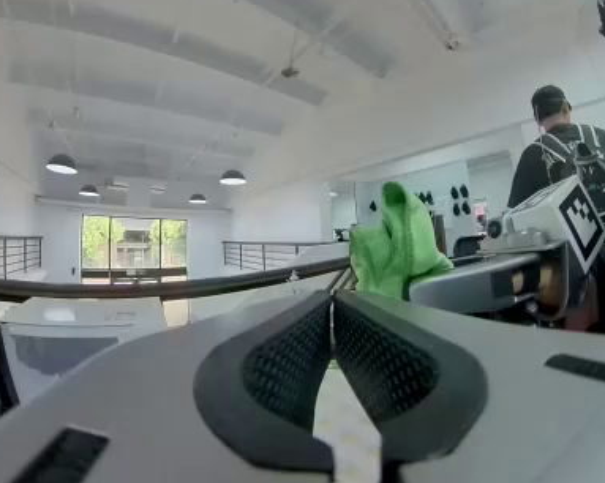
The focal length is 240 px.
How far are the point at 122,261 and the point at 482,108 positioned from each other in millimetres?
8120

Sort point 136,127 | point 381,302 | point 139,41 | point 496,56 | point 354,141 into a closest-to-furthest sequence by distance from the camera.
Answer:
point 381,302 < point 496,56 < point 139,41 < point 354,141 < point 136,127

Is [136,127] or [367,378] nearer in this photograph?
[367,378]

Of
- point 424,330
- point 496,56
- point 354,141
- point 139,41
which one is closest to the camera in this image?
point 424,330

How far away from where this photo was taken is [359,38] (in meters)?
2.245

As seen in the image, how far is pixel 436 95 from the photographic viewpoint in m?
2.412

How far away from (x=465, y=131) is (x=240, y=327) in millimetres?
3236

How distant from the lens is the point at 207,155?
17.054ft

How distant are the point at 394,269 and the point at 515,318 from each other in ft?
0.374

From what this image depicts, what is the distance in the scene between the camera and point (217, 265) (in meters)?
6.831

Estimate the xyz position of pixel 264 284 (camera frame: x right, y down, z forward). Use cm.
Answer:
(-19.5, 22.6, 127.2)

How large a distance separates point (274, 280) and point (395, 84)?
321.7 cm

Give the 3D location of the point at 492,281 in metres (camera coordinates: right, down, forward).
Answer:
(0.134, 0.036, 0.147)

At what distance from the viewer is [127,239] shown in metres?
5.750

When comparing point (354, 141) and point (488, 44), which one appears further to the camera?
point (354, 141)

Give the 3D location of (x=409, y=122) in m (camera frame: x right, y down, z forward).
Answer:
(1.470, -1.586, 2.777)

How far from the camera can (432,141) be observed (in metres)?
2.618

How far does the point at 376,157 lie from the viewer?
3.263 metres

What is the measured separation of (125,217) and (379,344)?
7.152 meters

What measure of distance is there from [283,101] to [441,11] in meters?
2.911

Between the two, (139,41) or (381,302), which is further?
(139,41)

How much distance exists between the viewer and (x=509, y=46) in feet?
5.148

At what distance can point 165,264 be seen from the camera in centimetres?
639.2
